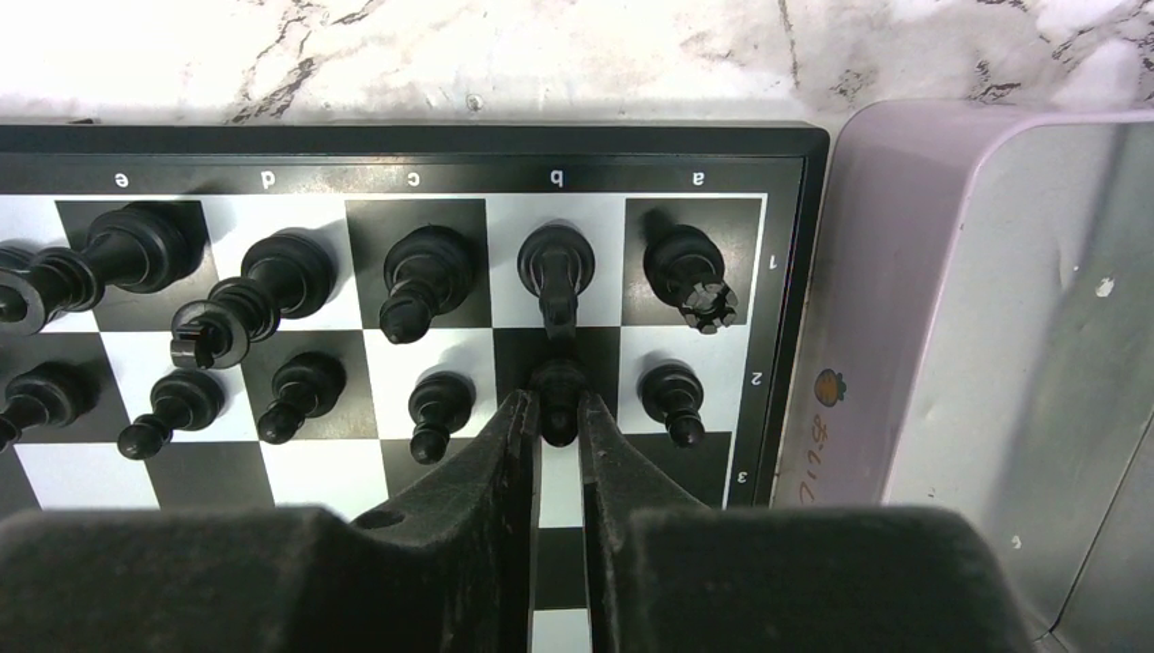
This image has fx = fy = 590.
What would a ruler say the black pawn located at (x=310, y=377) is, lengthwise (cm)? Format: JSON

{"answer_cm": 2.4}

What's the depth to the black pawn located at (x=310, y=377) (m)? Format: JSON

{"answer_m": 0.143}

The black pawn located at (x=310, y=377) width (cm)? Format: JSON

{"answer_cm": 1.4}

